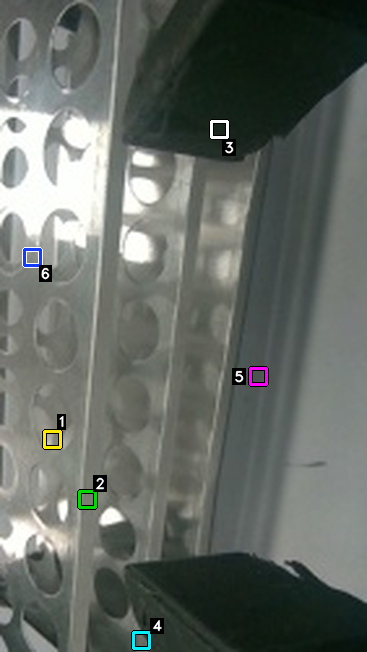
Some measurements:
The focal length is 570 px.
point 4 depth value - 0.182 m.
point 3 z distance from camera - 0.098 m.
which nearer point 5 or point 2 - Point 2.
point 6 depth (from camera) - 0.158 m.
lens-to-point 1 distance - 0.156 m.
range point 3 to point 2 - 0.101 m.
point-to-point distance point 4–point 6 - 0.131 m.
